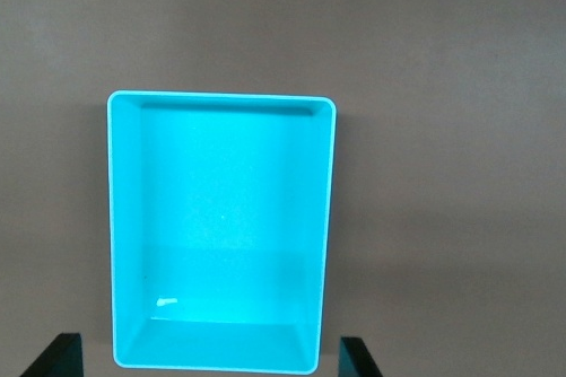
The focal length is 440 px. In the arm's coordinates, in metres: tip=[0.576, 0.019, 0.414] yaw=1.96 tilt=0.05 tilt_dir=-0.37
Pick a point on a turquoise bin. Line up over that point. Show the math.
Turquoise bin: pixel (221, 176)
Going straight down, the gripper lands at: (242, 185)
Offset right in the picture ≈ -0.026 m
Offset up in the picture ≈ 0.012 m
Picture right, in the arm's axes = (cos(yaw), sin(yaw)) = (cos(1.96), sin(1.96)) = (-0.379, 0.925)
Picture up, in the arm's axes = (-sin(yaw), cos(yaw)) = (-0.925, -0.379)
Move = offset right × picture right + offset up × picture up = -0.026 × (-0.379, 0.925) + 0.012 × (-0.925, -0.379) = (-0.001, -0.029) m
Goal = tip + move = (0.576, 0.019) + (-0.001, -0.029) = (0.575, -0.010) m
Distance to move = √((-0.001)² + (-0.029)²) = 0.029 m
Lined up to begin with (within 0.02 m)? 0.029 ≥ 0.02, so no
